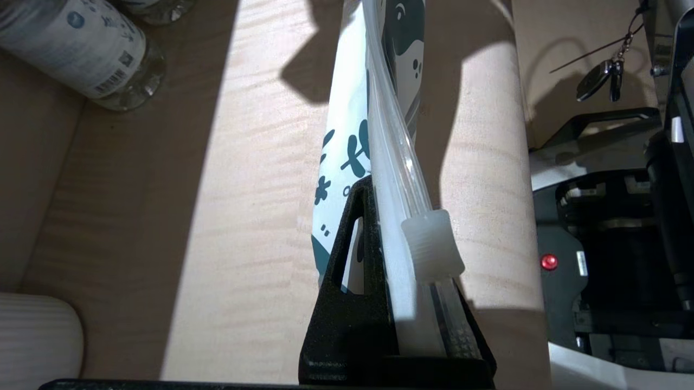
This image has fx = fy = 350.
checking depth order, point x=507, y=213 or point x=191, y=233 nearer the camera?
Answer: Point x=507, y=213
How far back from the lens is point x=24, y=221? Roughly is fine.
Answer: 27 cm
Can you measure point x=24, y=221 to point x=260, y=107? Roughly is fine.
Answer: 21 cm
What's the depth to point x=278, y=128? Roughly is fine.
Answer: 24 cm
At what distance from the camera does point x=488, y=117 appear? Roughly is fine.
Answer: 20 cm
